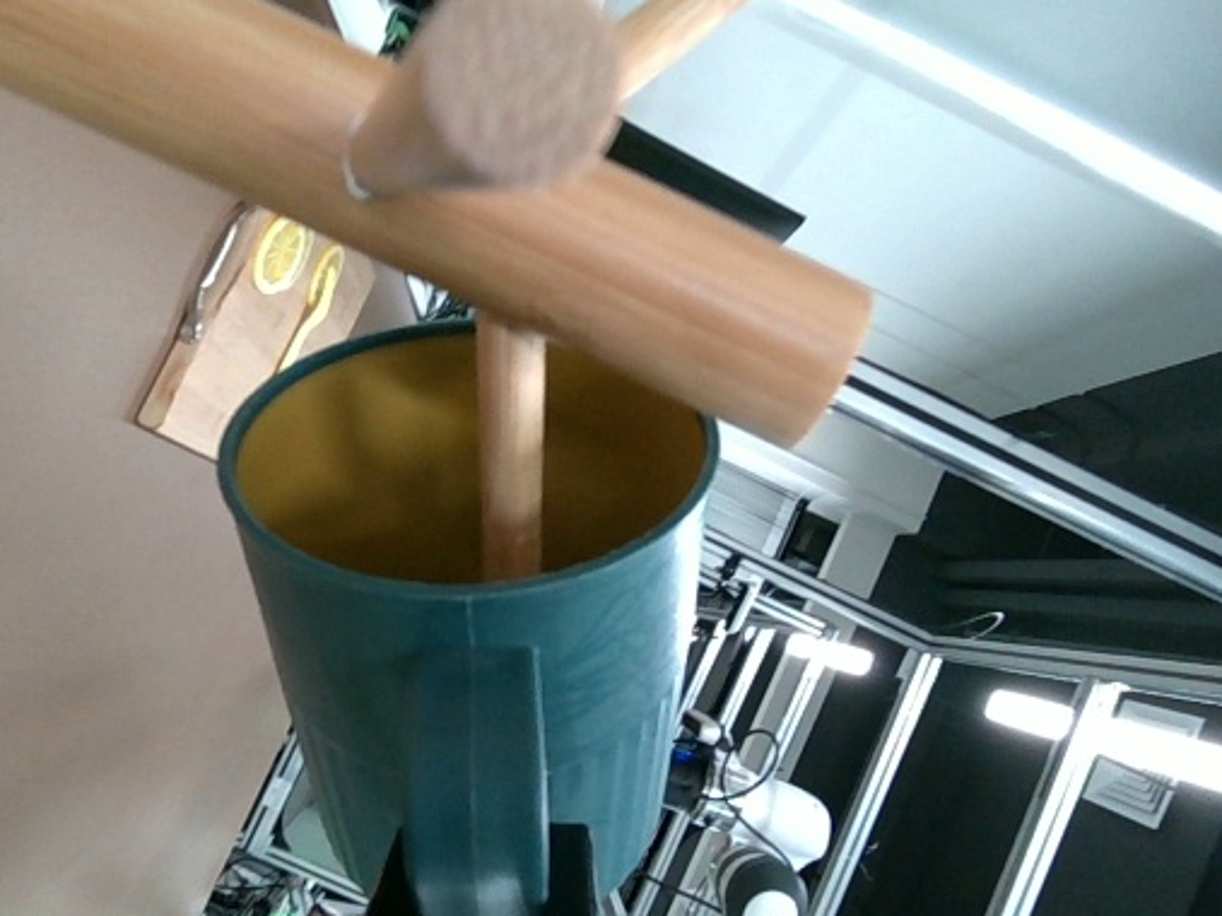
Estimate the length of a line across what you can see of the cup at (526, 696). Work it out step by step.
True size ≈ 6.6 cm
Edge pixels: (275, 659), (675, 718)
Size in pixels = √((675 − 275)² + (718 − 659)²) = 404 px
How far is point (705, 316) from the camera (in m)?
0.113
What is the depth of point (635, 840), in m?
0.170
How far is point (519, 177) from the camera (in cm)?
8.7
